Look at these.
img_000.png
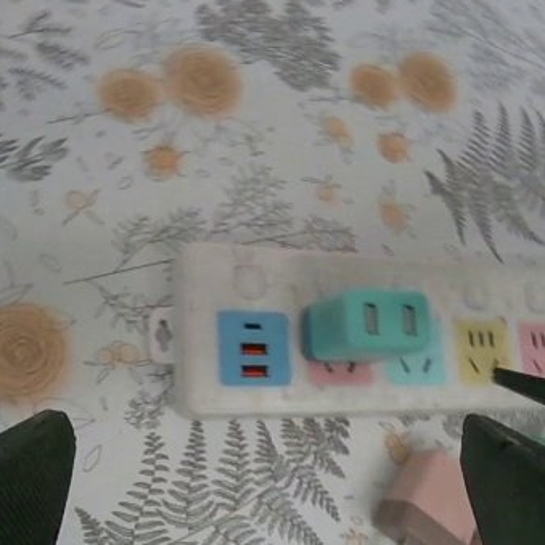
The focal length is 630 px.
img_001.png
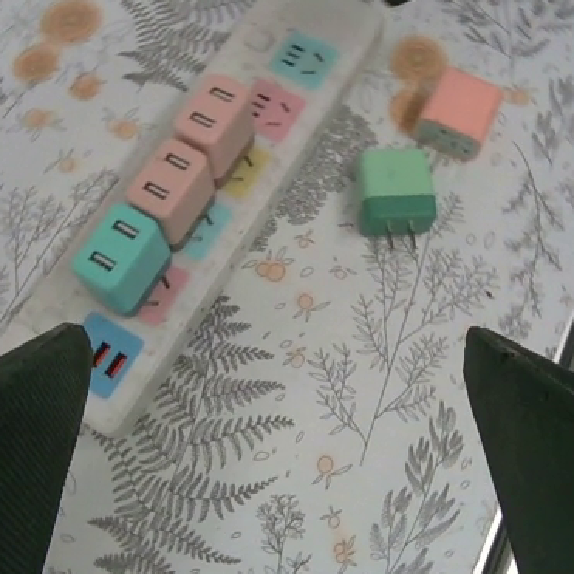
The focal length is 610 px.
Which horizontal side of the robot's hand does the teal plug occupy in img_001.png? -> left
